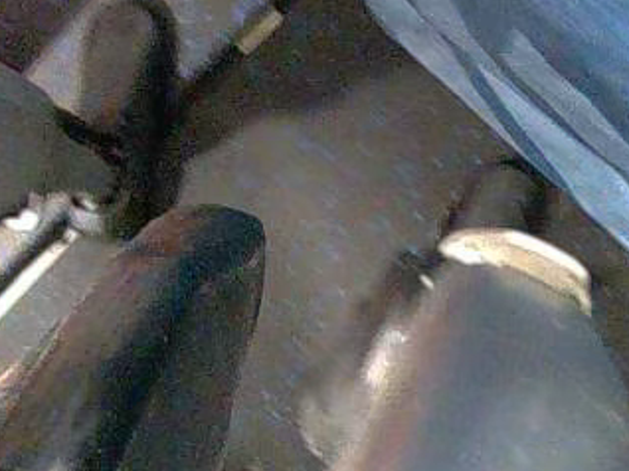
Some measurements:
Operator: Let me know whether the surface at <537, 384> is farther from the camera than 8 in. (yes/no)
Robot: No.
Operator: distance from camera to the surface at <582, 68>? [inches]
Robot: 7.8
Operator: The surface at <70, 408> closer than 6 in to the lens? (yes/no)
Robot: Yes.
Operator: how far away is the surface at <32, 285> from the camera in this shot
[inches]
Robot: 27.0
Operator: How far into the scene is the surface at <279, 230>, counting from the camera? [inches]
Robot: 24.6
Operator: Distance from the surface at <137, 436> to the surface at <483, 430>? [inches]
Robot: 3.8
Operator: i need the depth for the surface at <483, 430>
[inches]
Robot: 5.8
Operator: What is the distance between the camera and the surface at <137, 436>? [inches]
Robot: 2.6
